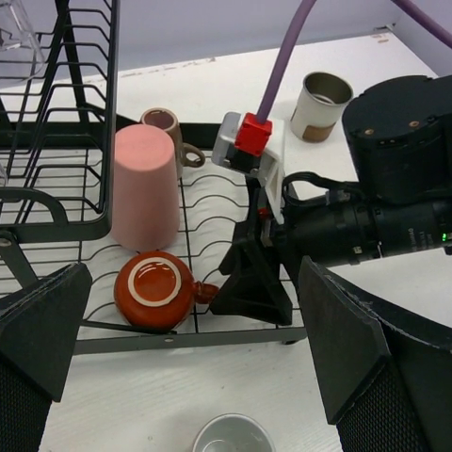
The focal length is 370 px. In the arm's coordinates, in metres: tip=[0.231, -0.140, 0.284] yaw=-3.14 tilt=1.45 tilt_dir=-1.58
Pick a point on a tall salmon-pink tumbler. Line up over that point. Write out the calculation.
Tall salmon-pink tumbler: pixel (145, 186)
Where the gripper would land: (171, 405)
Gap right in the image ≈ -0.038 m
Gap up in the image ≈ 0.166 m
Image right, in the arm's axes = (cos(yaw), sin(yaw)) = (cos(-3.14), sin(-3.14)) = (-1.000, -0.002)
Image up, in the arm's axes = (-sin(yaw), cos(yaw)) = (0.002, -1.000)
Move = gap right × image right + gap up × image up = -0.038 × (-1.000, -0.002) + 0.166 × (0.002, -1.000) = (0.038, -0.166) m
Target = tip + move = (0.231, -0.140) + (0.038, -0.166) = (0.269, -0.306) m
Distance to move = √(0.038² + (-0.166)²) = 0.170 m
Lined up to begin with (within 0.02 m)? 0.170 ≥ 0.02, so no
